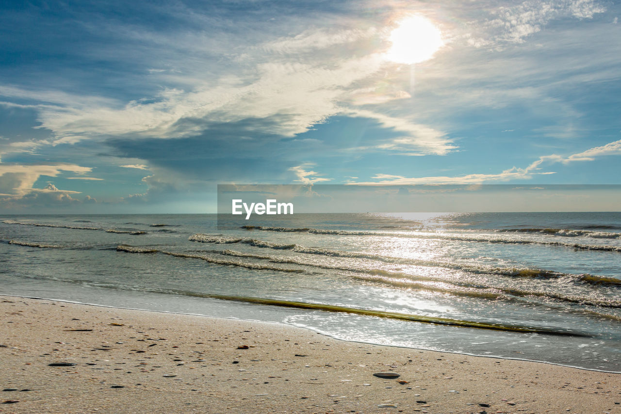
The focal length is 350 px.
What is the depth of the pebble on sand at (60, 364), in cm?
443.0
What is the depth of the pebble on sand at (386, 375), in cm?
467.2
